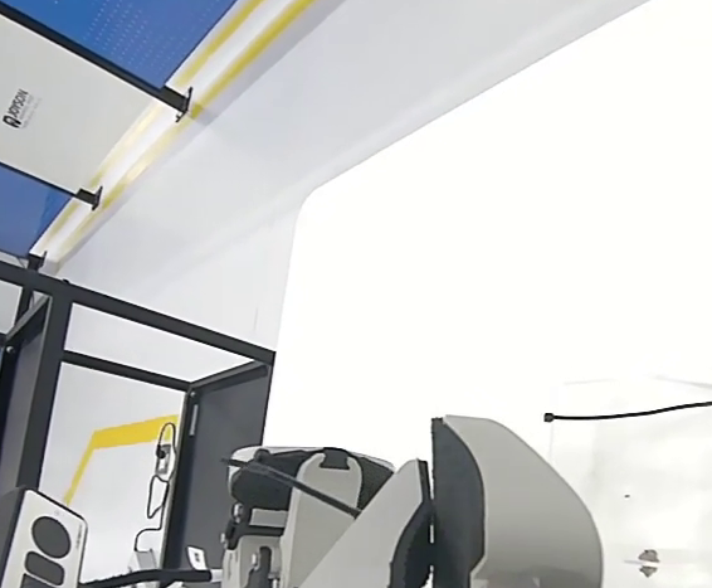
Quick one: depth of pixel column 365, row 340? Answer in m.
Around 0.538 m.

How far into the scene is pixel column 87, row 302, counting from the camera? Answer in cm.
Depth: 93.2 cm.

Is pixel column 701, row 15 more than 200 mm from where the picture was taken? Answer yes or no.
Yes.

